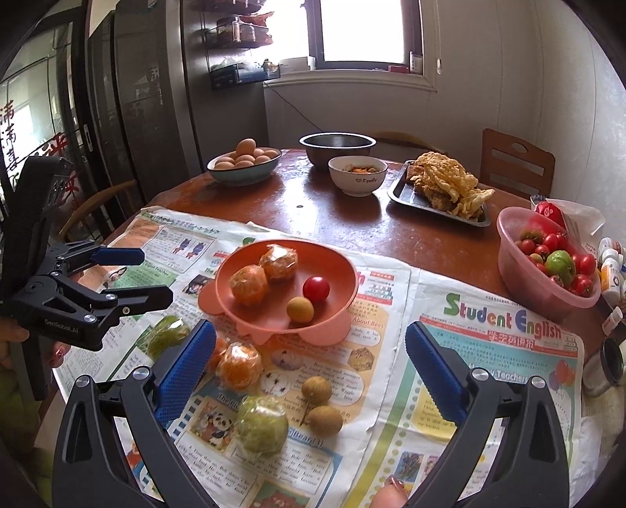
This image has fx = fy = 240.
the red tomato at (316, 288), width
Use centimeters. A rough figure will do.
3
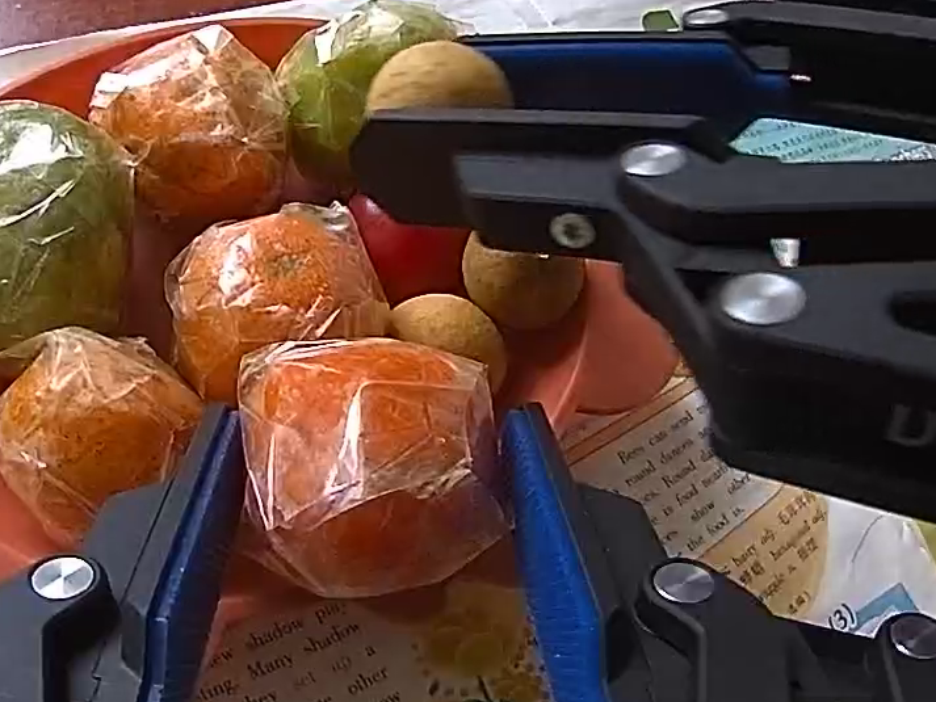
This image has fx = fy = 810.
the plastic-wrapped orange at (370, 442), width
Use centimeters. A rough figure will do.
3
